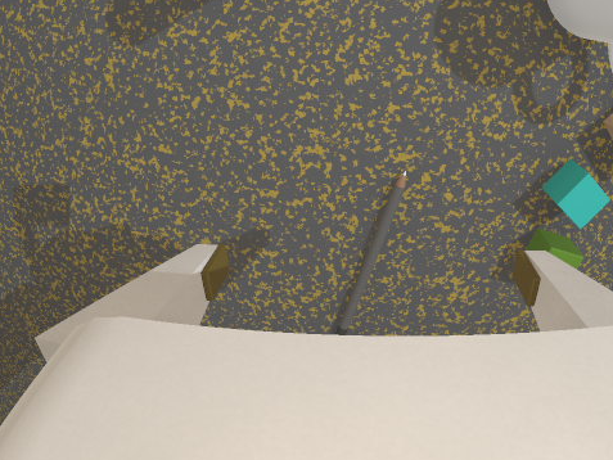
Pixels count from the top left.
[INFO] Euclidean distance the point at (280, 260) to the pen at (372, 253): 66 mm
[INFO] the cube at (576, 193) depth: 227 mm
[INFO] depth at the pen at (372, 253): 288 mm
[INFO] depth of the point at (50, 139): 287 mm
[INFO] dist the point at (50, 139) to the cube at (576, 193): 370 mm
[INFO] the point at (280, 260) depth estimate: 308 mm
